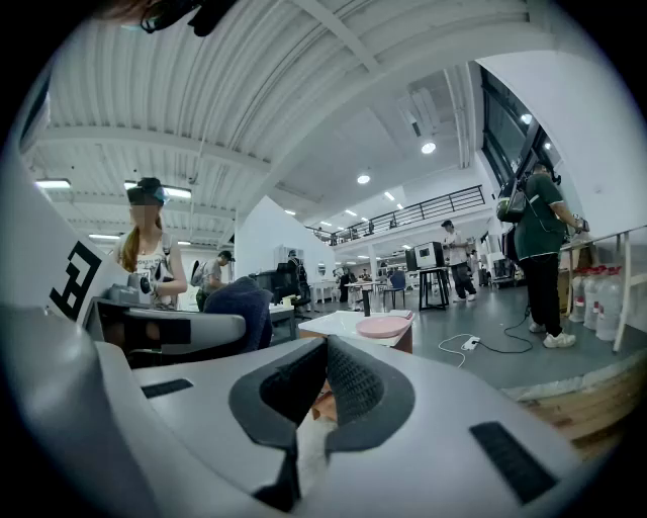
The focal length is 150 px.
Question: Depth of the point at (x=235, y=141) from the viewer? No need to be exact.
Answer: 1.6 m.

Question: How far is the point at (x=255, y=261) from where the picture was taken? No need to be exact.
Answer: 3.4 m.

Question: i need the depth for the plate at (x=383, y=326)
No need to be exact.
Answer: 0.7 m.

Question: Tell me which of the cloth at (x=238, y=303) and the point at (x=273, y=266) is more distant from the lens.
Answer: The point at (x=273, y=266).

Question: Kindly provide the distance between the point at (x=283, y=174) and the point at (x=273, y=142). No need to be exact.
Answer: 0.5 m.

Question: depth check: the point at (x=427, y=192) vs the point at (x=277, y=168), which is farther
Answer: The point at (x=427, y=192).

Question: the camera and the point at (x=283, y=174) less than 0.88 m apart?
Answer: No.

